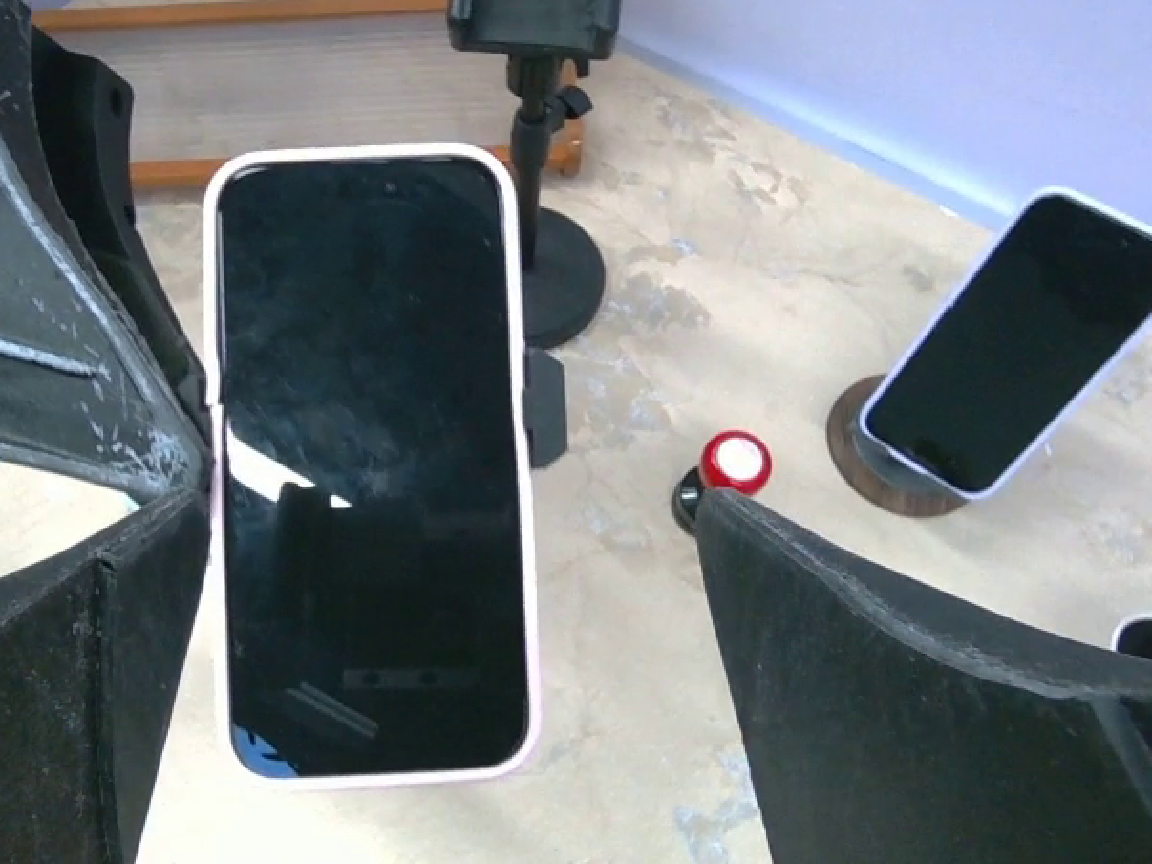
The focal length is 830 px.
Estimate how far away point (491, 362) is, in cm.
19.4
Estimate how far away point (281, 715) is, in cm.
18.7
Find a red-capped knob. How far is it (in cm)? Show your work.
Position in the image: (734, 463)
Edge pixels: (703, 454), (770, 469)
Apparent span = sqrt((770 - 703)**2 + (469 - 454)**2) = 69 px
Real span ~ 3.4 cm
Distance from the camera = focal length * real span / apparent span = 830 * 3.4 / 69 = 40.9 cm
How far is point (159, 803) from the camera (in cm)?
42.8
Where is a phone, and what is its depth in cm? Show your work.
Position in the image: (1078, 276)
Edge pixels: (916, 471), (1126, 218)
Apparent span = sqrt((1126 - 916)**2 + (471 - 218)**2) = 329 px
Real span ~ 14.9 cm
Distance from the camera = focal length * real span / apparent span = 830 * 14.9 / 329 = 37.6 cm
